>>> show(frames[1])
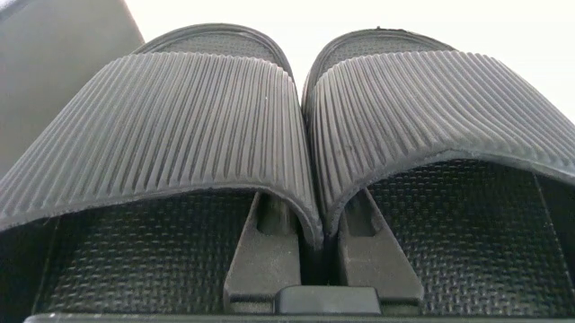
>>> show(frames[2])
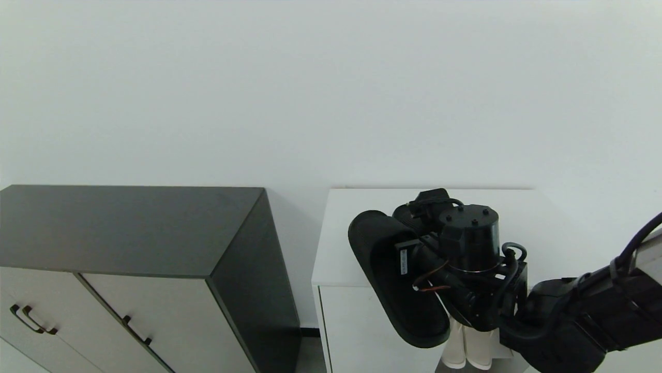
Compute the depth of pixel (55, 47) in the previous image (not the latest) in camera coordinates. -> I'd estimate 0.398 metres.
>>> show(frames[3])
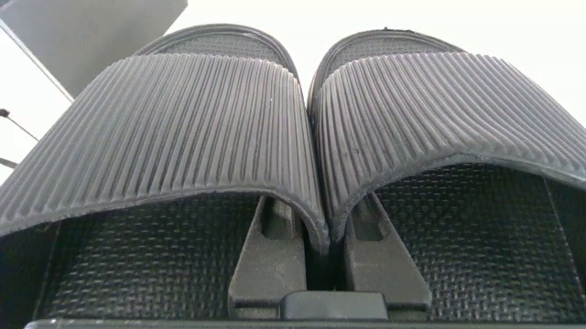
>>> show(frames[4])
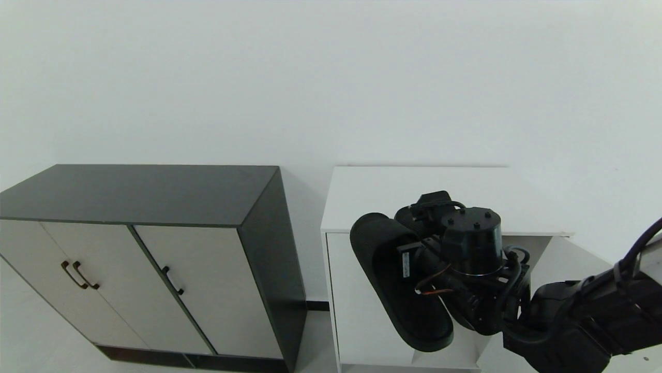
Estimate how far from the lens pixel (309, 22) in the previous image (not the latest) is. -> Maybe 0.366 metres.
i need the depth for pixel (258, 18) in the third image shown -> Roughly 0.373 metres.
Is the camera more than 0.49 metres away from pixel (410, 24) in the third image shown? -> No
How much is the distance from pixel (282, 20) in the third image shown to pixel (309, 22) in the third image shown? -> They're about 0.034 metres apart.
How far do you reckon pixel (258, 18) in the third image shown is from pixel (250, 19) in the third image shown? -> Best guess: 0.010 metres.
